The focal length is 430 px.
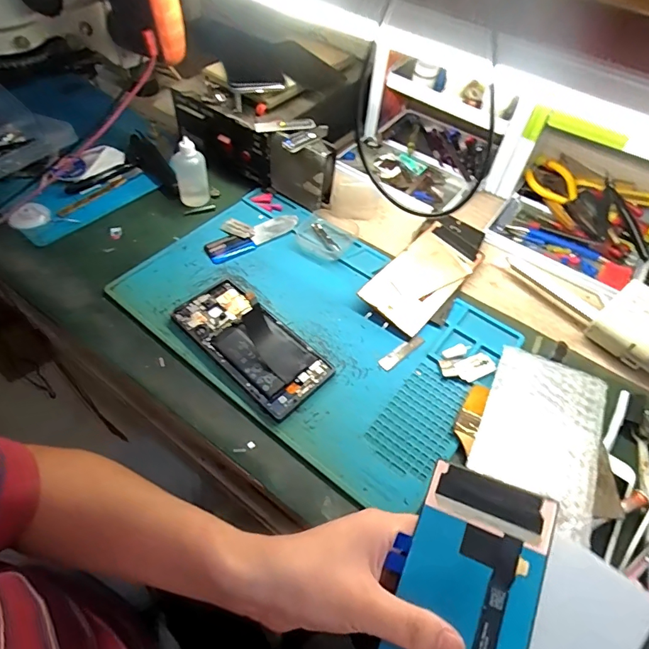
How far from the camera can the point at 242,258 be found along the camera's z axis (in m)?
0.498

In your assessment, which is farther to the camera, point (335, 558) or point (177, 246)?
point (177, 246)

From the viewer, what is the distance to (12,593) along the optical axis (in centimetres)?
26.4

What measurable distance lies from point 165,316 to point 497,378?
1.076 feet

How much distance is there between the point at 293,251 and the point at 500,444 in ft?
0.972

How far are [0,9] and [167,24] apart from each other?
0.568 feet

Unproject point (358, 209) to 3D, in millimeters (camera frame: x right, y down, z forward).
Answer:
(43, -148, 559)

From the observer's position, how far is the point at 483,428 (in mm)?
370

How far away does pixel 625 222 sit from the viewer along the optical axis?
1.793 feet

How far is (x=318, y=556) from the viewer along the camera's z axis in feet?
0.847

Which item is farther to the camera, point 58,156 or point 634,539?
point 58,156

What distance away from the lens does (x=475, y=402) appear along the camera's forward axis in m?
0.395

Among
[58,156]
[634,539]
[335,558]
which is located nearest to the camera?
[335,558]

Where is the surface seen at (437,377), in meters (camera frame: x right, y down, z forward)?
(0.110, 0.051, 0.425)

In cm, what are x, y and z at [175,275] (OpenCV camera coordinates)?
(-16.3, -5.3, 47.3)

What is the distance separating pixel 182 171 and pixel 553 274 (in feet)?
1.519

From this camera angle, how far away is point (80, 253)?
1.606ft

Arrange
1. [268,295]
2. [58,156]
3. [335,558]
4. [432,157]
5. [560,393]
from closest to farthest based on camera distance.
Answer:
[335,558]
[560,393]
[268,295]
[58,156]
[432,157]

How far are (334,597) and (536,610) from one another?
11.1cm

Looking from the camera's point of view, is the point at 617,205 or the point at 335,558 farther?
the point at 617,205

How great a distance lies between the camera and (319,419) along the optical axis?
389 mm

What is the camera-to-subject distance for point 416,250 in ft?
1.653

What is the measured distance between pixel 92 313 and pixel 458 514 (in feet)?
1.240
